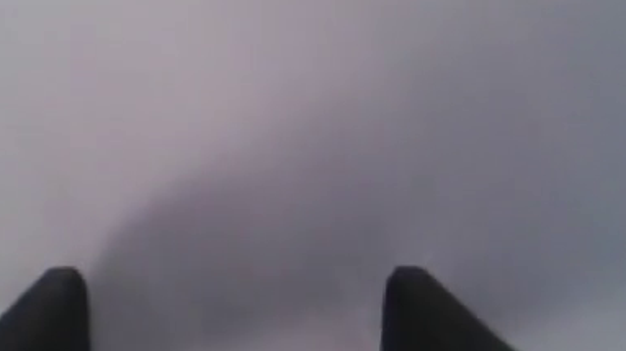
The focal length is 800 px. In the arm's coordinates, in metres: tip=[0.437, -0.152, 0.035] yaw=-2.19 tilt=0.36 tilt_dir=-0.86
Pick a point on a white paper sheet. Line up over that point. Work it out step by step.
White paper sheet: at (298, 33)
Where the gripper would land: (230, 313)
Error right in the picture ≈ 0.010 m
Error up in the picture ≈ 0.044 m
Picture right, in the arm's axes = (cos(yaw), sin(yaw)) = (cos(-2.19), sin(-2.19)) = (-0.580, -0.814)
Picture up, in the arm's axes = (-sin(yaw), cos(yaw)) = (0.814, -0.580)
Move = error right · picture right + error up · picture up = 0.010 · (-0.580, -0.814) + 0.044 · (0.814, -0.580) = (0.030, -0.034) m
Target = tip + move = (0.437, -0.152) + (0.030, -0.034) = (0.467, -0.186) m
Length of the move = √(0.030² + (-0.034)²) = 0.045 m
Lined up to begin with (within 0.02 m)? 0.045 ≥ 0.02, so no
